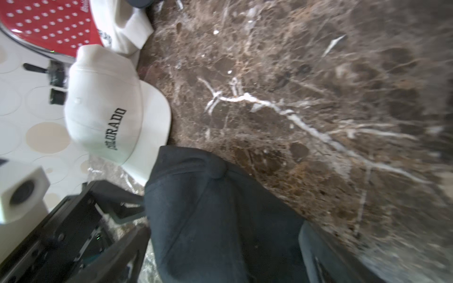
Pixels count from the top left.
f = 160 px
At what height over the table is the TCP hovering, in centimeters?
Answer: The tips are 7.7 cm up.
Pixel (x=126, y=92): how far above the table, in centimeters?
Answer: It's 4.3 cm up.
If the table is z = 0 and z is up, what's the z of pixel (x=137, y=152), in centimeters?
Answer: It's 1.7 cm up.
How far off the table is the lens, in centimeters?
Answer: It's 15.2 cm up.
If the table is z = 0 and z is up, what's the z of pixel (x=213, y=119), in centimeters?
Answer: Its height is 0.0 cm.
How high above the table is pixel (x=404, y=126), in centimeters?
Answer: Its height is 0.0 cm.
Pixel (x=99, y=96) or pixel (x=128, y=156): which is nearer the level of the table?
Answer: Pixel (x=128, y=156) is lower.
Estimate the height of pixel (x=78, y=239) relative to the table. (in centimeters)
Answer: Its height is 11.3 cm.
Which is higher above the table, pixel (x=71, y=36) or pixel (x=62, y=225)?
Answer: Pixel (x=62, y=225) is higher.
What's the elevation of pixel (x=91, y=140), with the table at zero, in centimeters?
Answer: Its height is 8.1 cm.
